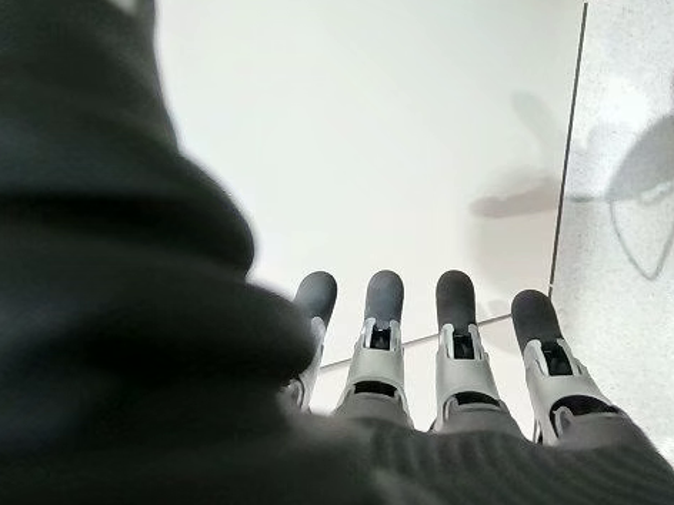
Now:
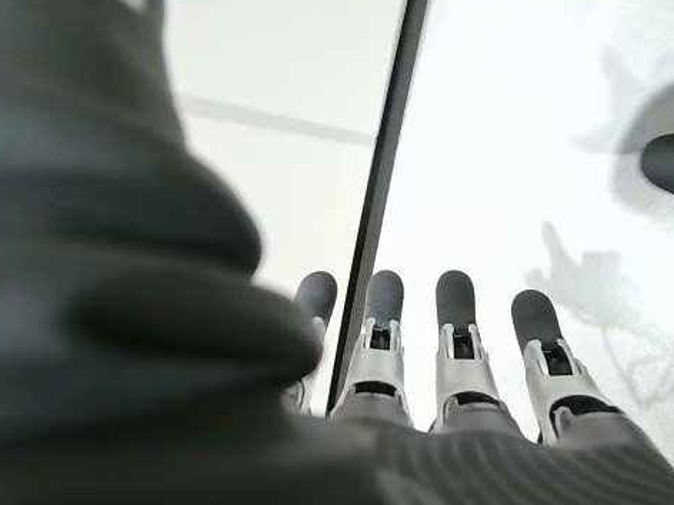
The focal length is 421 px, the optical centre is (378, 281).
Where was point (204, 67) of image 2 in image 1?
[425, 272]
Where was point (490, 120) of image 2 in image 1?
out of view
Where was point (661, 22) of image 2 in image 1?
out of view
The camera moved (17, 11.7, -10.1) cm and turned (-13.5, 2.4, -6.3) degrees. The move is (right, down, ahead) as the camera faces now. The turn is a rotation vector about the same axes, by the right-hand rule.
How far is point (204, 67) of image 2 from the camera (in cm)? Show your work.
Match in image 1: (425, 272)
Lens distortion: small
Without the rotation = (425, 272) rotated by (13.5, -2.4, 6.3) degrees = (415, 175)
Disparity in x = 415 − 204 = 211 px
Pixels from centre = 415 − 378 = 37 px
Depth = (focal length × move right − pixels from centre × move ahead) ÷ disparity = (421 × 17 − 37 × (-10.1)) ÷ 211 = (7157 − (-373.7)) ÷ 211 = 7530.7 ÷ 211 = 35.7 cm
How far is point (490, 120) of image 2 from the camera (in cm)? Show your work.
Match in image 1: out of view, so can't triangulate
Depth ≈ 56.2 cm
